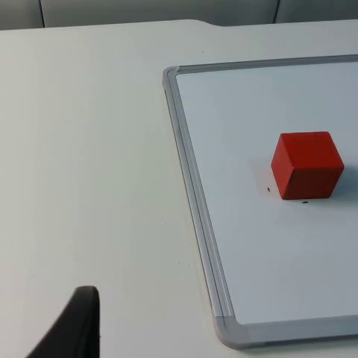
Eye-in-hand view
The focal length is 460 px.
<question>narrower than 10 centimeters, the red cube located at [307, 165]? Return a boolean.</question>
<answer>True</answer>
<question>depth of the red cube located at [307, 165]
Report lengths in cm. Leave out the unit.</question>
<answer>44</answer>
